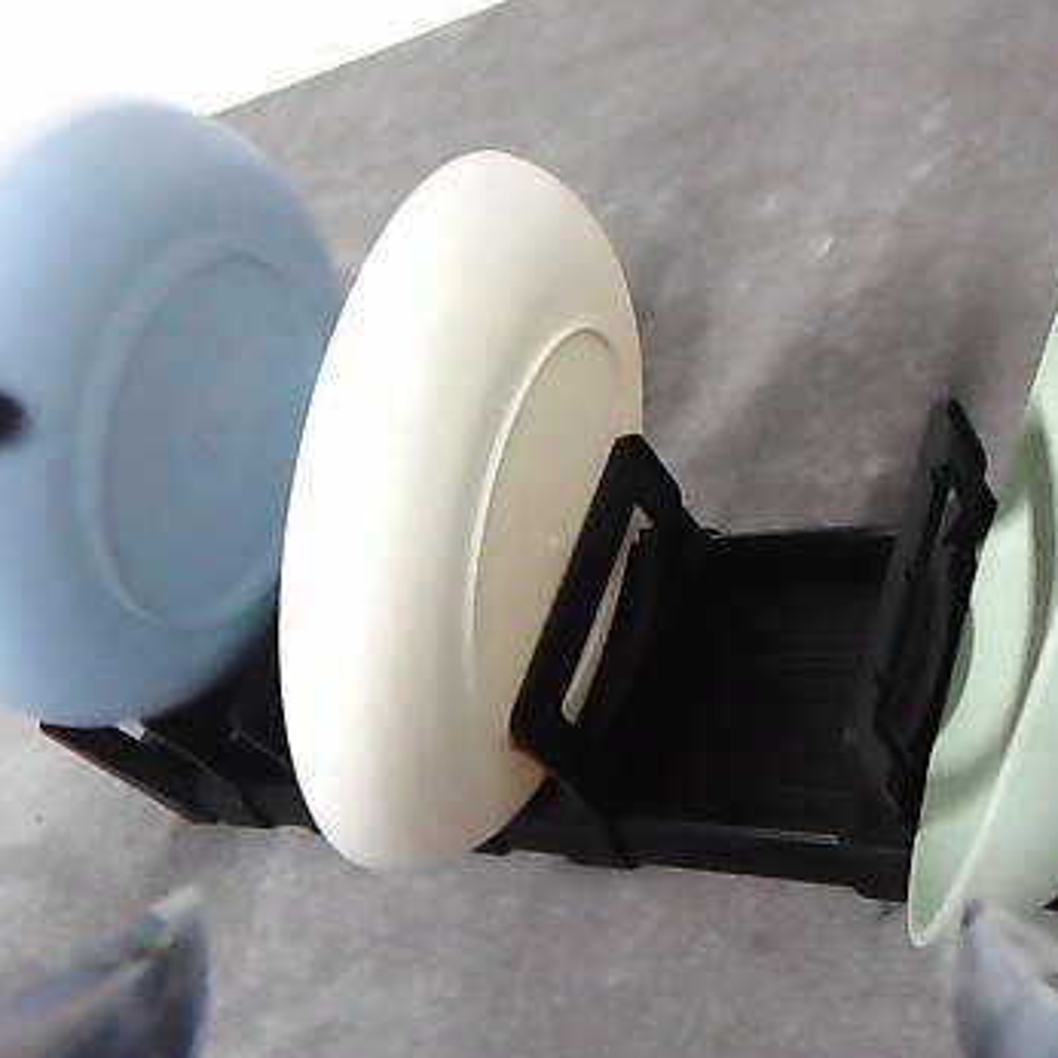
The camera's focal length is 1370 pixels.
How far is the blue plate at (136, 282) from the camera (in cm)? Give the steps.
Real size ~ 17.3 cm
Opposite edges: (44, 716), (174, 112)
Size in pixels = sqrt((174 - 44)**2 + (716 - 112)**2) = 618 px
Depth = focal length * real size / size in pixels = 1370 * 17.3 / 618 = 38.4 cm
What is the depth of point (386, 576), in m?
0.30
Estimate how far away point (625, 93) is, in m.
0.67
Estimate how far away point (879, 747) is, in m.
0.33
